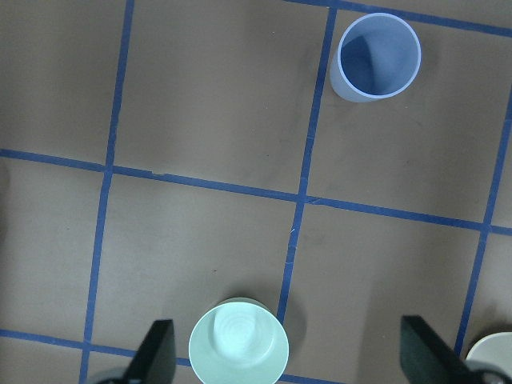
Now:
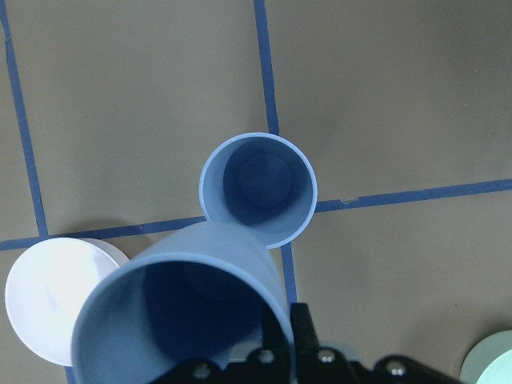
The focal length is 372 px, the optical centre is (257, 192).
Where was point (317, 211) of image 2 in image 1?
[132, 175]
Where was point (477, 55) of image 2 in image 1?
[269, 97]
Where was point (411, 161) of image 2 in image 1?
[207, 158]
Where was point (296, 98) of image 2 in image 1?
[138, 88]
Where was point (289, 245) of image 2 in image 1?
[106, 194]
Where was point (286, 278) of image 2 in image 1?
[97, 217]
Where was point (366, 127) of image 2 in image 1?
[181, 124]
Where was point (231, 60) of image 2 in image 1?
[98, 47]
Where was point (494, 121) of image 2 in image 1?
[270, 146]
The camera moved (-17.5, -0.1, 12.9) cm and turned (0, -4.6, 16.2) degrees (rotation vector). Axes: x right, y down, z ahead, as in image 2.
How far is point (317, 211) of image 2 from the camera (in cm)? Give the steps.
Same point in image 1: (132, 175)
Lens distortion: small
With the camera's turn undone = (132, 175) rotated by (0, 4.6, -16.2) degrees = (164, 206)
Disparity in x = 164 − 317 = -153 px
Pixels from centre = 164 − 257 = -93 px
Depth = (focal length × move right − pixels from centre × move ahead) / disparity = (372 × (-17.5) − (-93) × 12.9) / (-153) = (-6510 − (-1199.7)) / (-153) = -5310.3 / (-153) = 34.7 cm
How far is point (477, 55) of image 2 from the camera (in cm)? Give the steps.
Same point in image 1: (269, 97)
Lens distortion: small
With the camera's turn undone = (269, 97) rotated by (0, 4.6, -16.2) degrees = (271, 93)
Disparity in x = 271 − 477 = -206 px
Pixels from centre = 271 − 257 = 14 px
Depth = (focal length × move right − pixels from centre × move ahead) / disparity = (372 × (-17.5) − 14 × 12.9) / (-206) = (-6510 − 180.6) / (-206) = -6690.6 / (-206) = 32.5 cm
